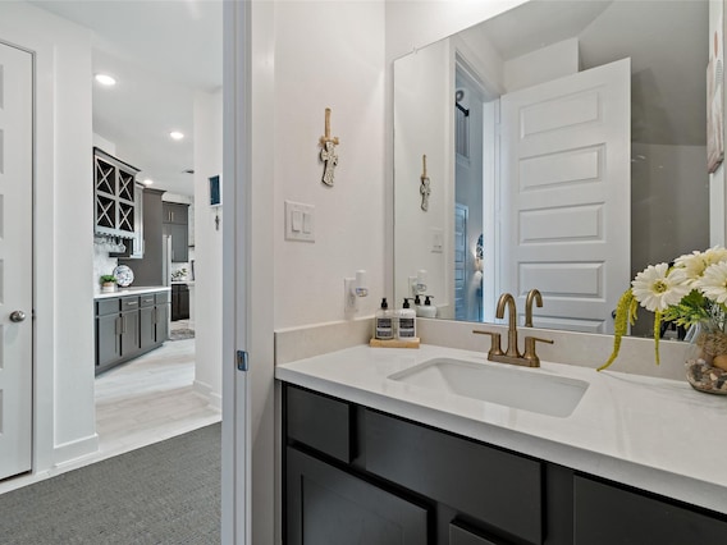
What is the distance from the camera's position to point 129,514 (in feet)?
5.71

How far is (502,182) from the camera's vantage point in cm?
135

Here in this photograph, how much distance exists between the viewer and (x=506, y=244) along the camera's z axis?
1342 millimetres

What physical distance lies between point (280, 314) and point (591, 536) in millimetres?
902

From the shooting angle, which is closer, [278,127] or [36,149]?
[278,127]

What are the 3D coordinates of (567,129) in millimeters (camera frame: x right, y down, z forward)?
(642, -448, 1197)

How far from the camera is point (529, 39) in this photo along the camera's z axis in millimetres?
1274

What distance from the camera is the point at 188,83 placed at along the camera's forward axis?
3.11 meters

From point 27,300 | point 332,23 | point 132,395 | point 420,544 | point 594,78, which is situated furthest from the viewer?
point 132,395

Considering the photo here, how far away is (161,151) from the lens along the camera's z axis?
194 inches

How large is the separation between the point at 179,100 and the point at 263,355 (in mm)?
3263

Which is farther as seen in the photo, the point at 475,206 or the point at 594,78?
the point at 475,206

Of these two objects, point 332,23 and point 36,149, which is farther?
point 36,149

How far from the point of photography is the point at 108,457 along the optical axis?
2.29 m

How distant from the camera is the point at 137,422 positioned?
2828mm

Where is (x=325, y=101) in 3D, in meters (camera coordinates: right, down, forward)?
(-0.13, -0.60, 1.34)

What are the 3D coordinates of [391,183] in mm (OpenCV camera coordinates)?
(115, -370, 1592)

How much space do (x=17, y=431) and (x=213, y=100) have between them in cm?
266

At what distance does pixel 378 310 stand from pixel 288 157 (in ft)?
2.21

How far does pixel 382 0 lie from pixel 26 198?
2.08 meters

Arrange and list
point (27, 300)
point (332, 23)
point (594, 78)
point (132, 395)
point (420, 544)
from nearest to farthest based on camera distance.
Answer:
1. point (420, 544)
2. point (594, 78)
3. point (332, 23)
4. point (27, 300)
5. point (132, 395)

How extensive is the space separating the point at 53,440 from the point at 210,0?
8.51 feet

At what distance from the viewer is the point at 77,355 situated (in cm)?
230
